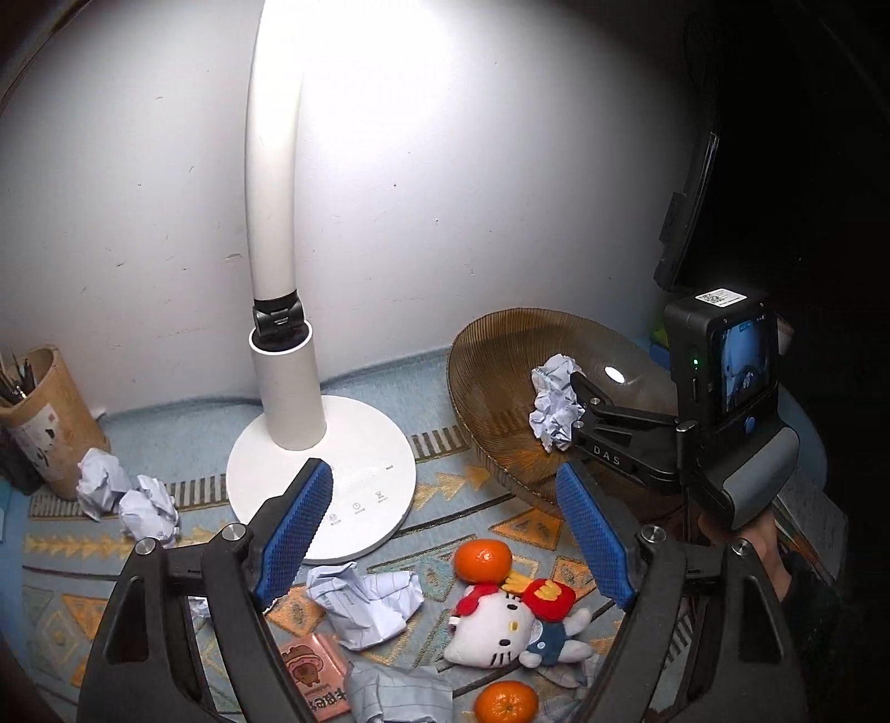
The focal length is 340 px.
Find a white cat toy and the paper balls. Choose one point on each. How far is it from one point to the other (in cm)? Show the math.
White cat toy: at (503, 625), depth ~ 15.9 cm
Paper balls: at (553, 403), depth ~ 31.7 cm
Offset across the image ~ 13.9 cm
Depth offset = 31.7 - 15.9 = 15.8 cm
Straight-line distance = sqrt(offset across the image**2 + depth offset**2) = sqrt(13.9**2 + 15.8**2) = 21.0 cm
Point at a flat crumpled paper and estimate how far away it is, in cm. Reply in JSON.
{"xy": [366, 600], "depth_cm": 17.5}
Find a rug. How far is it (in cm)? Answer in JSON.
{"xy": [167, 422], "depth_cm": 25.7}
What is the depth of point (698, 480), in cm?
13.2
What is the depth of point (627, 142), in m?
0.282
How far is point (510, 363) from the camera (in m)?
0.387
